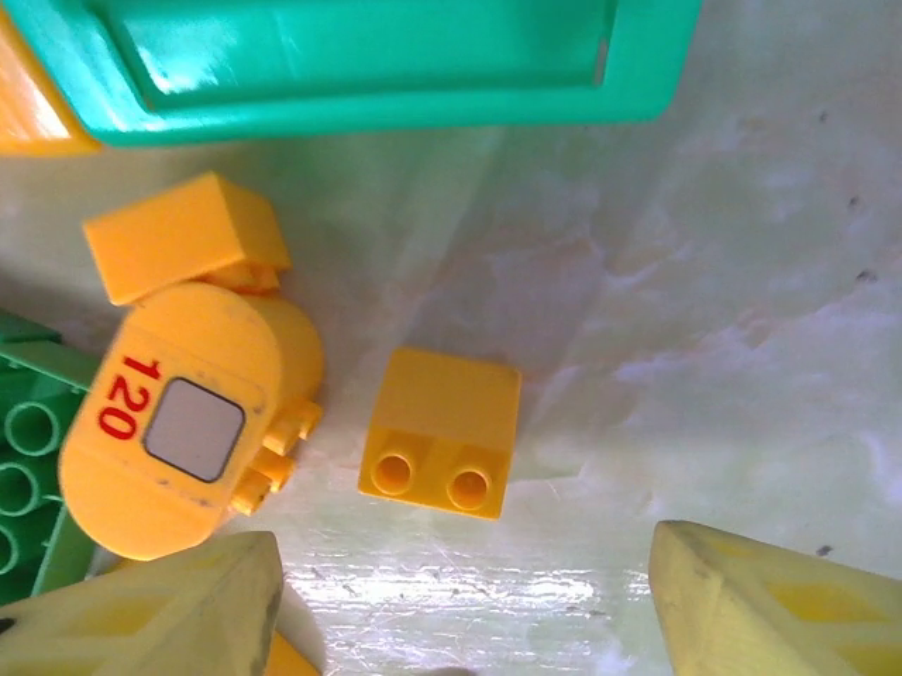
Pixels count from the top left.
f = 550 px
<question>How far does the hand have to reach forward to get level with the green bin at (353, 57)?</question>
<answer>Around 4.8 centimeters</answer>
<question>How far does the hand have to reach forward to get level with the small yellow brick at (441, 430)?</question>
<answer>Around 3.6 centimeters</answer>
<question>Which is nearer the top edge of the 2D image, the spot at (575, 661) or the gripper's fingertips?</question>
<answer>The gripper's fingertips</answer>
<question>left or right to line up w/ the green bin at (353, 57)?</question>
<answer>Left</answer>
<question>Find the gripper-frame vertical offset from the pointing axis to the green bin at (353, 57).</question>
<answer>7.7 centimeters up</answer>
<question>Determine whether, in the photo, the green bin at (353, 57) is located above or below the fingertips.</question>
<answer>Above</answer>
